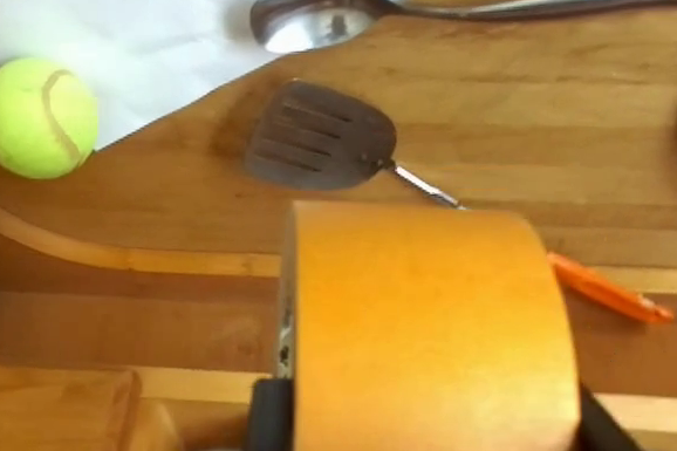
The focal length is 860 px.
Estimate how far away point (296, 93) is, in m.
0.43
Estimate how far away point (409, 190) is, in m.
0.51
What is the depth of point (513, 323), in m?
0.15
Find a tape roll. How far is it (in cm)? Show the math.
Position in the image: (432, 383)
Edges: (294, 411), (578, 411)
Size in the image = 578 - 294 = 284 px
Real size ≈ 4.8 cm
Distance from the camera = focal length · real size / size in the image = 860 · 4.8 / 284 = 14.5 cm
